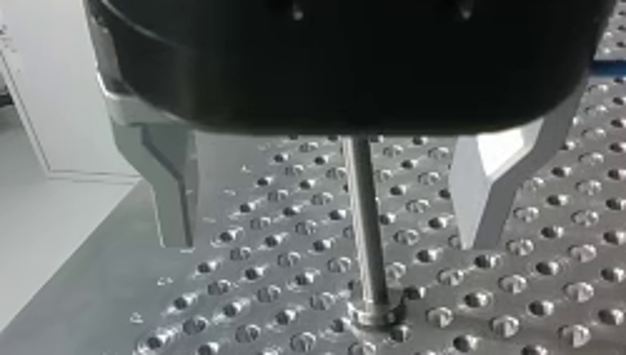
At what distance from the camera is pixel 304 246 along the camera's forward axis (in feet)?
0.96

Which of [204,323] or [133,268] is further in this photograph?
[133,268]

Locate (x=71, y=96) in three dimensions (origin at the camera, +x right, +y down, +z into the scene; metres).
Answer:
(-0.523, -0.176, 1.625)

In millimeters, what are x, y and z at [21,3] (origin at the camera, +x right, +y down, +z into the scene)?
(-593, -354, 1523)

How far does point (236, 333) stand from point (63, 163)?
1597 mm

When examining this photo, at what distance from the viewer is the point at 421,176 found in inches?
12.65

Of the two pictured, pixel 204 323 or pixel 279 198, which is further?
pixel 279 198

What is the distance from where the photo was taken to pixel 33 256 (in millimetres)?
1529

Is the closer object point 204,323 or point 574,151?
point 204,323

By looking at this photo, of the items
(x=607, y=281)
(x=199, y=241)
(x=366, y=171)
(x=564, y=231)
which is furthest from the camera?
(x=199, y=241)

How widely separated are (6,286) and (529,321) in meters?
1.39

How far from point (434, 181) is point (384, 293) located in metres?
0.08

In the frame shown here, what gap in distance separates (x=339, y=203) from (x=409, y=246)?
41 millimetres

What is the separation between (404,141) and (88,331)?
0.16 m

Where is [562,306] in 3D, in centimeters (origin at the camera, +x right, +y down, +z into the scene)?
(7.9, 4.1, 24.6)

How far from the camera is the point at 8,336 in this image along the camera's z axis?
0.887 ft

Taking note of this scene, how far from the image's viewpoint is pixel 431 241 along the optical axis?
0.927 ft

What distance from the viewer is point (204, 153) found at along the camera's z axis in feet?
1.20

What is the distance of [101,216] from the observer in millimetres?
1618

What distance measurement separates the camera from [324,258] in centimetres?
28.3

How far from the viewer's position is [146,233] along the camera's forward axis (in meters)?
0.31

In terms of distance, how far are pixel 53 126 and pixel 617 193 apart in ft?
5.14

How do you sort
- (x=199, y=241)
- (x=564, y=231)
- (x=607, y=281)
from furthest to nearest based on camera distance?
(x=199, y=241), (x=564, y=231), (x=607, y=281)
